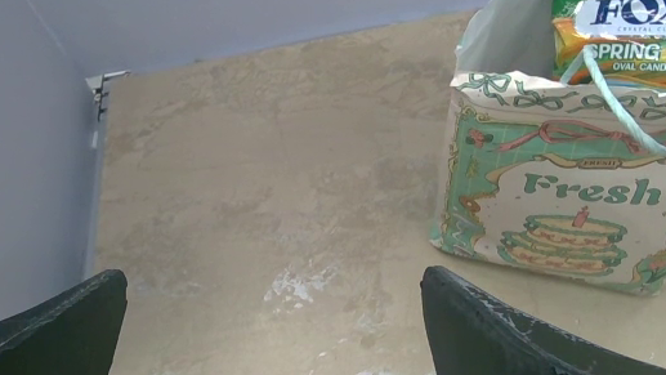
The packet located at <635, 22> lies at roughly 345 mm from the camera.
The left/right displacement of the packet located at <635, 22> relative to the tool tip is 244 mm right.
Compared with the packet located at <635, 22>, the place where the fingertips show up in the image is lower.
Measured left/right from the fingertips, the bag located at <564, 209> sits 198 mm right.
